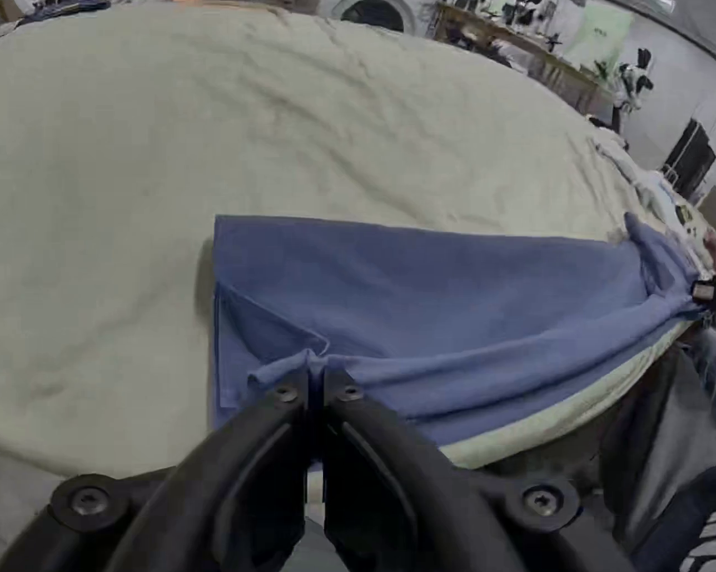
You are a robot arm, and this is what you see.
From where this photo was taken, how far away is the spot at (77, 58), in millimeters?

258 millimeters

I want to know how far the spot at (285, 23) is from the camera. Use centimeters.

56.0 centimeters

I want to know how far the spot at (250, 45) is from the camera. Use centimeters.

39.1 centimeters

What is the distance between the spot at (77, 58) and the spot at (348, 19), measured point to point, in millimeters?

1419 millimeters

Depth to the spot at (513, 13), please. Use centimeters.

315.3 centimeters

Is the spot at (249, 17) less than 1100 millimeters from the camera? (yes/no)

yes

